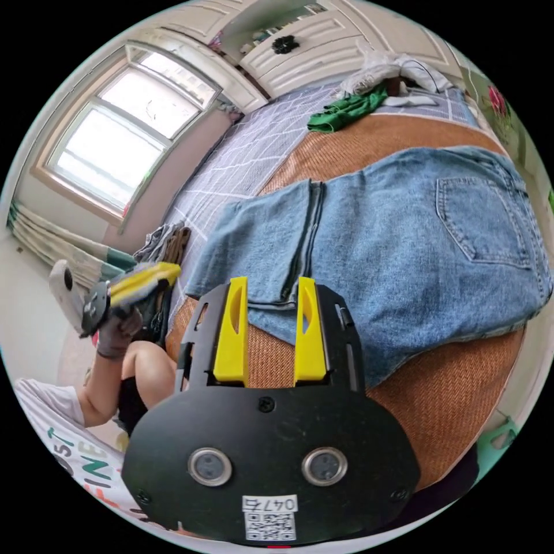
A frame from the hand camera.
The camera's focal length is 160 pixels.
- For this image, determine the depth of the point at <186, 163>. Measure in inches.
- 51.8 inches
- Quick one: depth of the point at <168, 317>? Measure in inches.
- 20.4 inches
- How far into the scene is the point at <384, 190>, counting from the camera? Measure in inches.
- 8.5 inches
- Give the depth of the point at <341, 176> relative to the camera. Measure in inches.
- 10.9 inches
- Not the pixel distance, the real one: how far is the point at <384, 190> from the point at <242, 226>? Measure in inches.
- 12.5 inches
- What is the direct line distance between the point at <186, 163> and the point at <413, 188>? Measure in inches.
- 79.9 inches
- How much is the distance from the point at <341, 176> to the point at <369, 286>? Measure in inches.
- 9.4 inches
